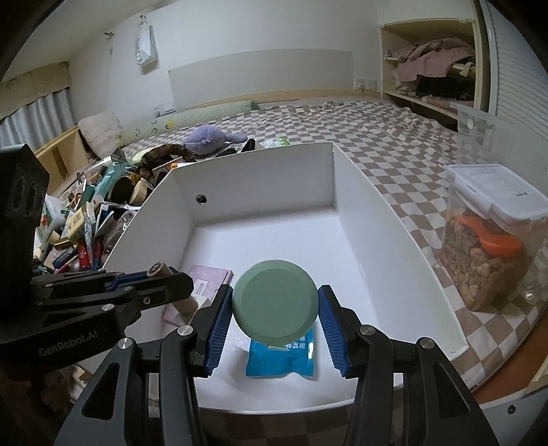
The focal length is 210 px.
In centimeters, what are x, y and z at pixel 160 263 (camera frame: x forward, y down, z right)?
(13.1, 1.9, -8.1)

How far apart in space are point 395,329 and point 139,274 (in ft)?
0.70

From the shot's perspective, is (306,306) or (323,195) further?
(323,195)

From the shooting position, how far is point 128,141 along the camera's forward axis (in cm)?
101.8

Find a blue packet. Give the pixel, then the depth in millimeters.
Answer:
[284, 357], 173 millimeters

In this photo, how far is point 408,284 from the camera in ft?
0.43

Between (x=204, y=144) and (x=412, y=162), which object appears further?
(x=204, y=144)

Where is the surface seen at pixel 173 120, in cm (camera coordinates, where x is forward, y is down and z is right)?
(103.3, -69.4, -61.9)

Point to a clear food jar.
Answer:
(490, 237)

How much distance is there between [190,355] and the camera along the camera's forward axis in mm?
67

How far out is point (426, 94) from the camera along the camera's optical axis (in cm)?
77.2

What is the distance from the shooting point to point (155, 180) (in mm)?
467

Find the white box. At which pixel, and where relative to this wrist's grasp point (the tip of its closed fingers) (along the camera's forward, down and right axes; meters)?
(394, 220), offset (0.017, -0.049, 0.091)

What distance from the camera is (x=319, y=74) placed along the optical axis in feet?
3.36

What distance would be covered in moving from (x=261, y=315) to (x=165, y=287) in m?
0.07

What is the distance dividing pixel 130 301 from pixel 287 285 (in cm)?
8.6

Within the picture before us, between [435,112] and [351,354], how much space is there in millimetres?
1277

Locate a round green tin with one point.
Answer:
(274, 302)

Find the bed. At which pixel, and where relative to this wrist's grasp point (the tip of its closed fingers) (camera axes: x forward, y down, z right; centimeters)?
(377, 137), offset (48.2, -37.3, 34.6)

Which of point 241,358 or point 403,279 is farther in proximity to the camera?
point 241,358

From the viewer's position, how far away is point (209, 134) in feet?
1.93

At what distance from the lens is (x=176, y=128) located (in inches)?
40.69
